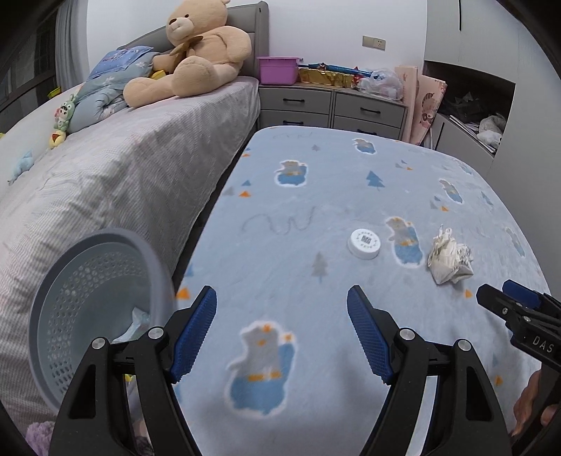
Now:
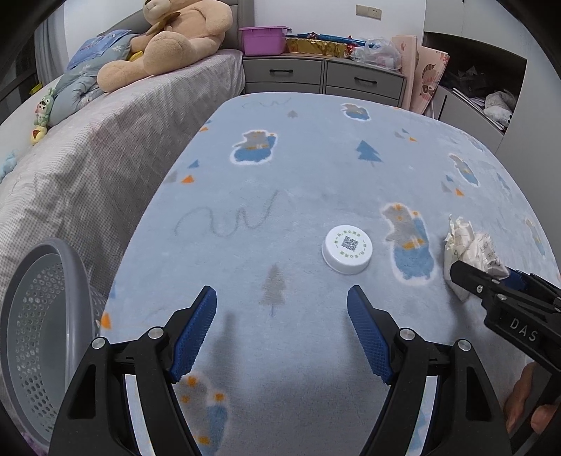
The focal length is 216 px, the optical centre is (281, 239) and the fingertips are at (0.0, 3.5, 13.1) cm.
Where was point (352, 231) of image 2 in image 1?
[367, 232]
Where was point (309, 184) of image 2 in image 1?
[335, 202]
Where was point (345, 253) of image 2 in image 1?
[364, 245]
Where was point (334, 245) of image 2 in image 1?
[356, 240]
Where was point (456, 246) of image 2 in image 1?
[439, 245]
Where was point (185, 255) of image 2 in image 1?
[254, 245]
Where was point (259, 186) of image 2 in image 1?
[301, 202]
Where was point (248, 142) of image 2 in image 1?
[286, 169]
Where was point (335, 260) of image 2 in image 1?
[357, 248]
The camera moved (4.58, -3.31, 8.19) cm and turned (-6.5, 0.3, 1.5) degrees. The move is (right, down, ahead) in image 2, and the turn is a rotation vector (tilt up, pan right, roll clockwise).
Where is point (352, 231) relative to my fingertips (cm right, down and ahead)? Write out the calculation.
Same point in image 1: (367, 232)
Lens distortion: small
With the camera's turn undone = (367, 232) rotated by (6.5, -0.3, -1.5) degrees = (366, 205)
Shift in y = 205 − 231 = -26 px
Pixels from centre = 205 − 239 = -34 px
Depth = (focal length × move down − pixels from centre × move ahead) / shift = (216 × (-3.31) − (-34) × 8.19) / (-26) = (-714.96 − (-278.46)) / (-26) = -436.5 / (-26) = 16.8 cm
Right of the camera ≈ 5.7 cm
Down from the camera ≈ -0.6 cm
From the fingertips = (right, down, depth) − fingertips = (5.7, -0.6, 16.8) − (0.0, 3.5, 13.1) = (5.7, -4.1, 3.7) cm
Between the fingers? no
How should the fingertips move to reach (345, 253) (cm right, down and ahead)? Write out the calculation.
Same point in image 1: (364, 245)
Lens distortion: small
With the camera's turn undone = (364, 245) rotated by (6.5, -0.3, -1.5) degrees = (363, 218)
Shift in y = 218 − 253 = -35 px
Pixels from centre = 218 − 239 = -21 px
Depth = (focal length × move down − pixels from centre × move ahead) / shift = (216 × (-3.31) − (-21) × 8.19) / (-35) = (-714.96 − (-171.99)) / (-35) = -542.97 / (-35) = 15.5 cm
Right of the camera = (x − centre x) × depth / focal length = (345 − 281) × 15.5 / 216 = 4.6 cm
Down from the camera = (y − centre y) × depth / focal length = (253 − 239) × 15.5 / 216 = 1.0 cm
From the fingertips = (right, down, depth) − fingertips = (4.6, 1.0, 15.5) − (0.0, 3.5, 13.1) = (4.6, -2.5, 2.4) cm
Between the fingers? no
